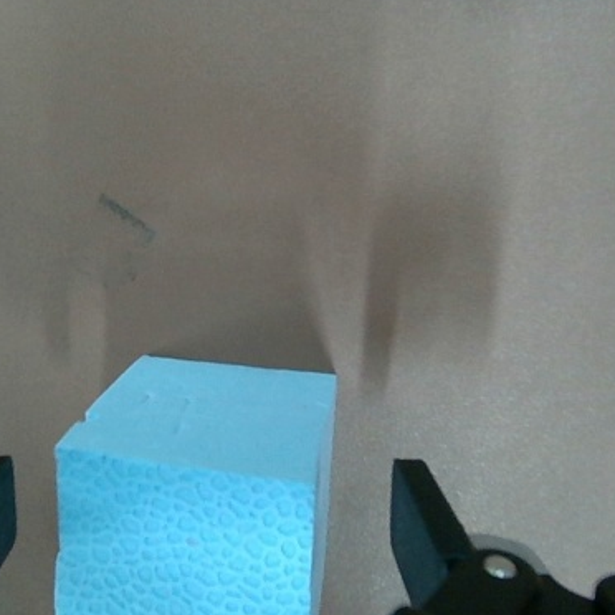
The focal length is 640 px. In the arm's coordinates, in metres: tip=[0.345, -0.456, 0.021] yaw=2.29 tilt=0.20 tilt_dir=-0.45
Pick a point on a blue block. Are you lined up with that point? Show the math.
Blue block: pixel (195, 468)
Where the gripper would land: (203, 495)
Error right in the picture ≈ 0.008 m
Error up in the picture ≈ 0.024 m
Picture right, in the arm's axes = (cos(yaw), sin(yaw)) = (cos(2.29), sin(2.29)) = (-0.659, 0.752)
Picture up, in the arm's axes = (-sin(yaw), cos(yaw)) = (-0.752, -0.659)
Move = error right * picture right + error up * picture up = 0.008 * (-0.659, 0.752) + 0.024 * (-0.752, -0.659) = (-0.023, -0.010) m
New position = tip + move = (0.345, -0.456) + (-0.023, -0.010) = (0.322, -0.466) m
Length of the move = sqrt((-0.023)^2 + (-0.010)^2) = 0.025 m
Lined up (within 0.02 m)? 0.025 >= 0.02, so no
